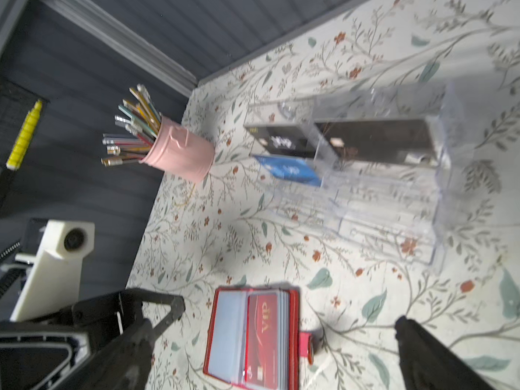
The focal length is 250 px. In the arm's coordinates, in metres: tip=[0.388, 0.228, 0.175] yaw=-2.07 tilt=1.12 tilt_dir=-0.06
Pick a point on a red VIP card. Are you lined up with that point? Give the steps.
Red VIP card: pixel (261, 338)
Spot straight below the gripper: (408, 335)
Gap right in the image ≈ -0.156 m
Gap up in the image ≈ -0.005 m
Image right, in the arm's axes = (cos(yaw), sin(yaw)) = (cos(-2.07), sin(-2.07)) = (-0.479, -0.878)
Image up, in the arm's axes = (-sin(yaw), cos(yaw)) = (0.878, -0.479)
Move = gap right × image right + gap up × image up = -0.156 × (-0.479, -0.878) + (-0.005) × (0.878, -0.479) = (0.070, 0.139) m
Goal = tip + move = (0.388, 0.228) + (0.070, 0.139) = (0.458, 0.367) m
Distance to move = √(0.070² + 0.139²) = 0.156 m
Lined up (within 0.02 m)? 0.156 ≥ 0.02, so no
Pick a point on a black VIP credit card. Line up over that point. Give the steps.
Black VIP credit card: pixel (396, 142)
Spot straight below the gripper: (408, 335)
Gap right in the image ≈ 0.042 m (as if seen from straight overhead; perspective puts the point's pixel left of the landing spot)
Gap up in the image ≈ 0.106 m
Image right, in the arm's axes = (cos(yaw), sin(yaw)) = (cos(-2.07), sin(-2.07)) = (-0.479, -0.878)
Image up, in the arm's axes = (-sin(yaw), cos(yaw)) = (0.878, -0.479)
Move = gap right × image right + gap up × image up = 0.042 × (-0.479, -0.878) + 0.106 × (0.878, -0.479) = (0.073, -0.088) m
Goal = tip + move = (0.388, 0.228) + (0.073, -0.088) = (0.461, 0.140) m
Distance to move = √(0.073² + (-0.088)²) = 0.114 m
Already lined up (within 0.02 m)? 0.114 ≥ 0.02, so no
